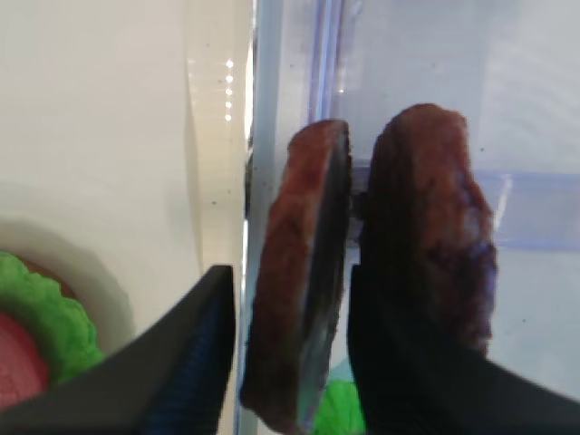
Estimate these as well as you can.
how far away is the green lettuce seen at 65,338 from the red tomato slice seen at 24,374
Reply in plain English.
Looks like 19 millimeters.
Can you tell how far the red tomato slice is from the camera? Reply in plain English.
Depth: 172 millimeters.
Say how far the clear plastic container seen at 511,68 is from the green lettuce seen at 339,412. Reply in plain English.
Roughly 164 millimeters.
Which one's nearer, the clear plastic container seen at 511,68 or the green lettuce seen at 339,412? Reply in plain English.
The closer one is the clear plastic container.
